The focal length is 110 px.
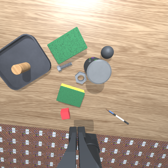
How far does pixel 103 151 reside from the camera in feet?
4.59

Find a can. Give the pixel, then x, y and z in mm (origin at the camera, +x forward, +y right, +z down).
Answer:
(97, 70), at (293, 34, -35)

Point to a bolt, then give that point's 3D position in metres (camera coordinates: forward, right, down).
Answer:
(63, 66), at (0.391, -0.073, -0.061)

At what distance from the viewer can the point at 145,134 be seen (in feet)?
1.70

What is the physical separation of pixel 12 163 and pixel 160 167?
1903 millimetres

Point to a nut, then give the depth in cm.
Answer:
[81, 81], 41.0 cm

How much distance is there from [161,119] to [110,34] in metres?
0.41

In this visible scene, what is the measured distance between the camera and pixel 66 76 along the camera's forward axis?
41.5 cm

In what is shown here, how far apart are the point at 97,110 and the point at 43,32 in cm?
35.2

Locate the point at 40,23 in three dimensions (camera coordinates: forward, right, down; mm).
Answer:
(358, -144, -199)

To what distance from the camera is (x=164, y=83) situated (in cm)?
45.2

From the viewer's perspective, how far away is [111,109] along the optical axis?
0.47m

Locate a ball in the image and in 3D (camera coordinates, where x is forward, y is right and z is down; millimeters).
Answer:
(107,52), at (360, 73, -100)

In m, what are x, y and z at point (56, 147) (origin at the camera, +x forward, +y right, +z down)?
(1.337, -0.341, 0.766)

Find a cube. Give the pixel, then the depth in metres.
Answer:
(65, 113), 0.426 metres

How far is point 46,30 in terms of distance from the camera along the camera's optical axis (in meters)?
0.36

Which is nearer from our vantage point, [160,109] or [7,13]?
[7,13]

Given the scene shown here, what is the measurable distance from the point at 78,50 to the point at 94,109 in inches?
9.51

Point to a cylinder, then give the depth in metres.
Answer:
[20, 68], 0.322 metres

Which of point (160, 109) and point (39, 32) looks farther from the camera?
point (160, 109)

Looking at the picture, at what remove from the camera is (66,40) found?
1.135 feet

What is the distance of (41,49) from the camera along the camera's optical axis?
0.37 m
